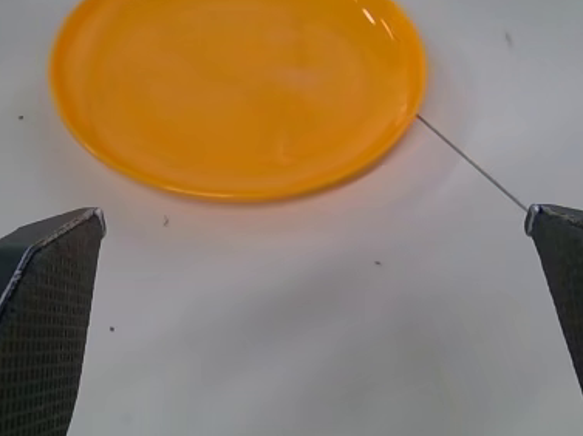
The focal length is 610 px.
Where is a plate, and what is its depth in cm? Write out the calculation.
Position in the image: (237, 68)
Endpoints: (50, 74), (426, 74)
Size in the image = 426 − 50 = 376 px
True size ≈ 20.3 cm
Distance = focal length × true size ÷ size in the image = 610 × 20.3 ÷ 376 = 32.9 cm
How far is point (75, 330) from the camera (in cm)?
8.8
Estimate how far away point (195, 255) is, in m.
0.272
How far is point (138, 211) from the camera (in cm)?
28.7
